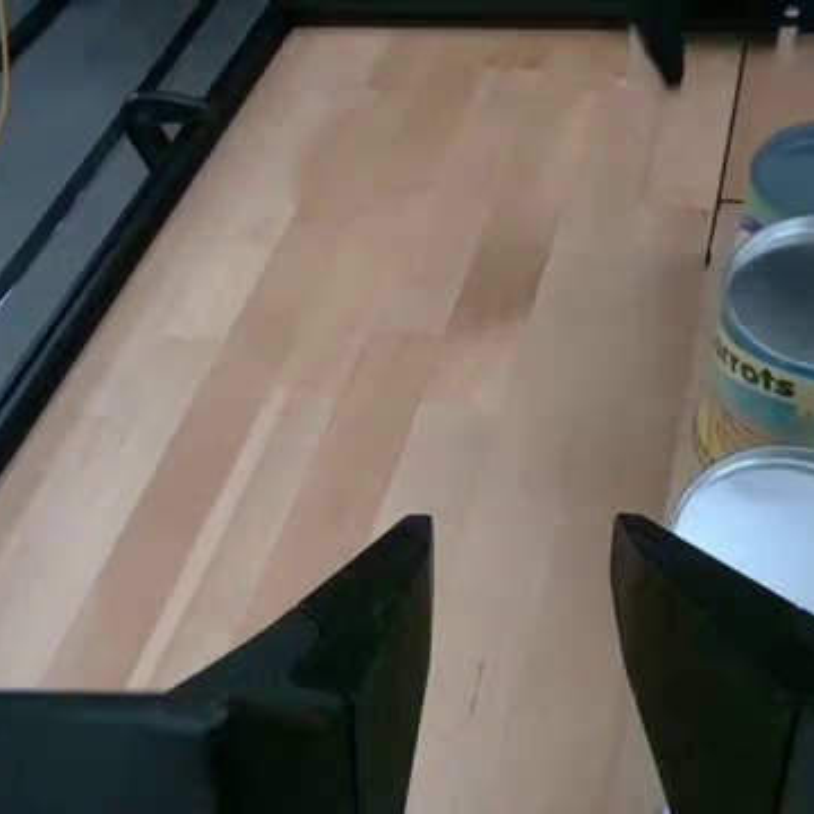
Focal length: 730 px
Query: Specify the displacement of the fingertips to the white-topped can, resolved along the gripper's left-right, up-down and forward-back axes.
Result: Right: 3 inches; down: 2 inches; forward: 3 inches
